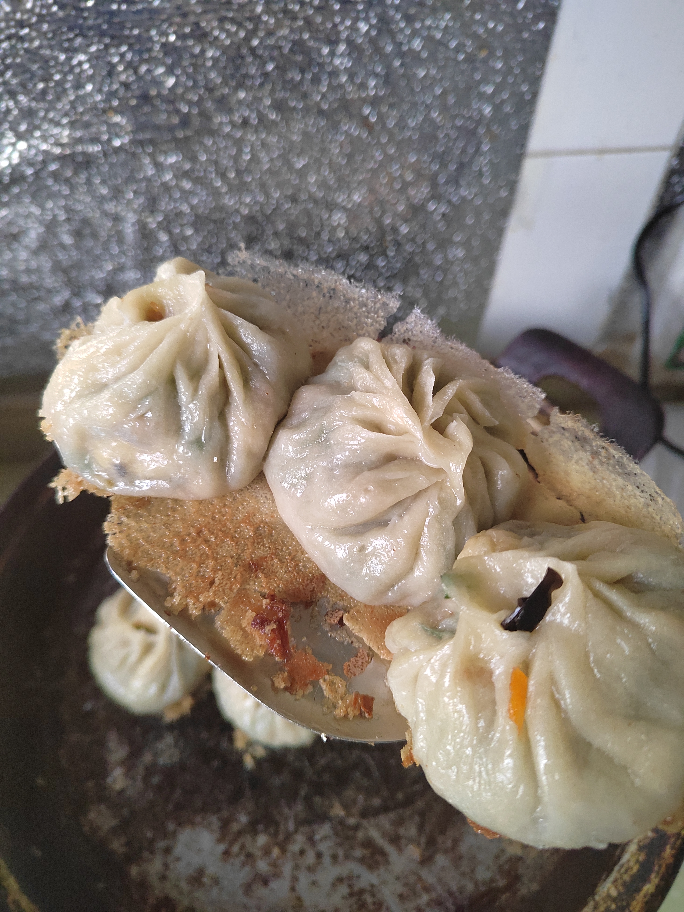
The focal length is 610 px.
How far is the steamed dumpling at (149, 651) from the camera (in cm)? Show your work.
Edges: (98, 606), (191, 691)
True size ≈ 6.5 cm
Size in the image = sqrt((191 - 98)^2 + (691 - 606)^2) = 126 px
Distance = focal length * true size / size in the image = 610 * 6.5 / 126 = 31.5 cm
